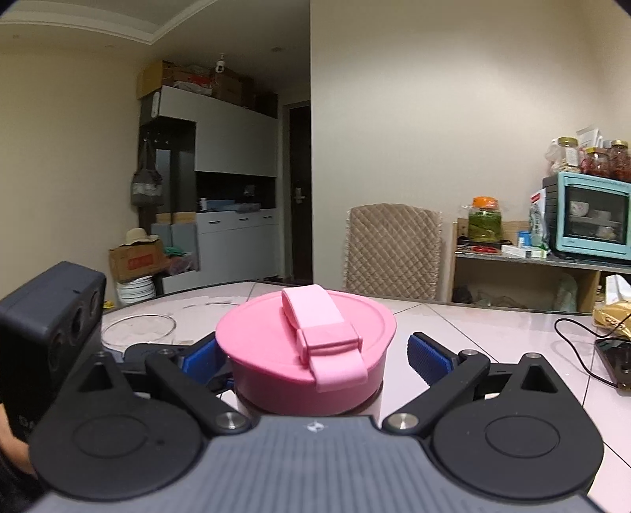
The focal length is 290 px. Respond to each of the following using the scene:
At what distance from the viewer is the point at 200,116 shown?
2.106 metres

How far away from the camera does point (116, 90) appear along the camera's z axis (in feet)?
5.314

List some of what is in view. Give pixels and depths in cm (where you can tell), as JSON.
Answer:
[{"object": "glass bowl", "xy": [139, 329]}, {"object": "cable", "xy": [579, 358]}, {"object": "quilted chair", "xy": [393, 248], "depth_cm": 123.3}, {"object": "cap", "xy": [291, 356], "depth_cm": 10.9}]

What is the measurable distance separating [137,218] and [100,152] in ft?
2.111

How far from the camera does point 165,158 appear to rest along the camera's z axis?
2.207 m

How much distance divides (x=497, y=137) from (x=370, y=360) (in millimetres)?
1360

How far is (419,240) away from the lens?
46.70 inches

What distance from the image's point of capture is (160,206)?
224.9 centimetres

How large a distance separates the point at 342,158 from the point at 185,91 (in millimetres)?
1566

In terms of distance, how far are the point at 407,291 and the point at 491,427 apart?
4.025 feet

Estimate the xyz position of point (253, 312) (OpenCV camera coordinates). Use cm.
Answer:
(-3.1, 2.2, 13.9)

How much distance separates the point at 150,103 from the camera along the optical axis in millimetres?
1803

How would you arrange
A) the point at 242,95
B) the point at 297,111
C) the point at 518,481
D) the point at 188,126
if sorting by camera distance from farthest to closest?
the point at 297,111 > the point at 242,95 > the point at 188,126 > the point at 518,481

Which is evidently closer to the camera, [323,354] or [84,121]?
[323,354]

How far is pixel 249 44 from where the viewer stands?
1870 mm

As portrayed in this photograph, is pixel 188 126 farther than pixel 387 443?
Yes

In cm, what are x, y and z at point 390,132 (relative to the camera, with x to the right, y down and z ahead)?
(34.5, -64.3, 127.6)

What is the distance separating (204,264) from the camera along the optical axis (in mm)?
2338
